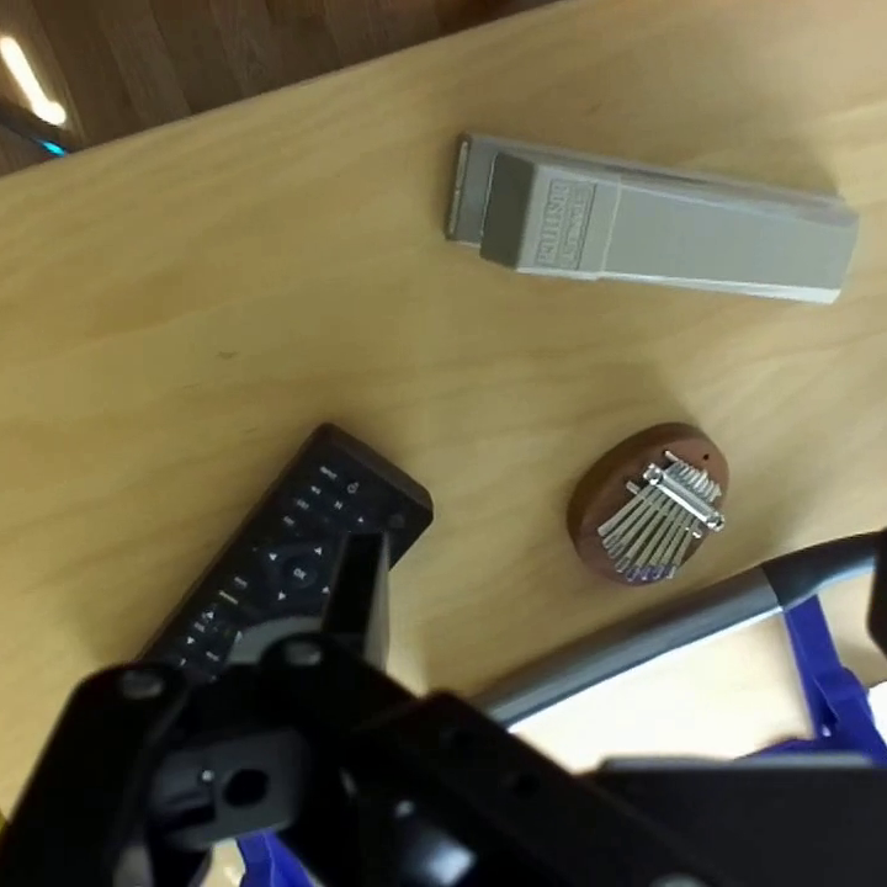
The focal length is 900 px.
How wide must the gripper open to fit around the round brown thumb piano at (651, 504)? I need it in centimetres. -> 7cm.
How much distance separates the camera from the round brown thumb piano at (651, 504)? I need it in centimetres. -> 35cm.
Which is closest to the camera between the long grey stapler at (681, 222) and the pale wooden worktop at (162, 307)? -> The long grey stapler.
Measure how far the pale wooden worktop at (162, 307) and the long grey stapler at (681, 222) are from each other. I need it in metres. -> 0.18m.
